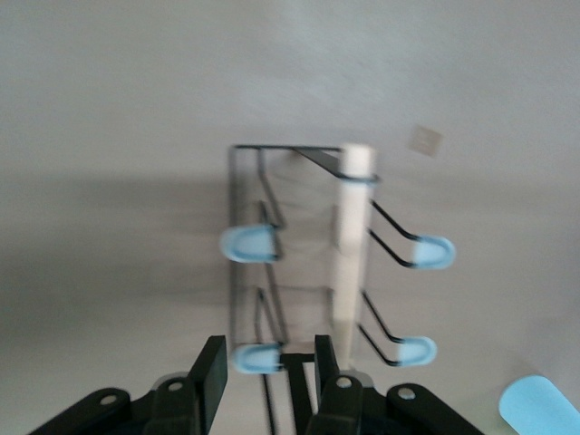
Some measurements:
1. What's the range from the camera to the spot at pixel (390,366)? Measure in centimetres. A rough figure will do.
41 cm.
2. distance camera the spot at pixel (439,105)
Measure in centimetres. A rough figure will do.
33 cm.
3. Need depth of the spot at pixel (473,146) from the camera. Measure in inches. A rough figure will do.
14 in.
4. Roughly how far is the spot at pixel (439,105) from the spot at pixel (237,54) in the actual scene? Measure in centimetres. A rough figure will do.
19 cm.
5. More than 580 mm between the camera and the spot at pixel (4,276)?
Nope.
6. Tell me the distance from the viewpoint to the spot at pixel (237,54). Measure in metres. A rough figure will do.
0.30 m.
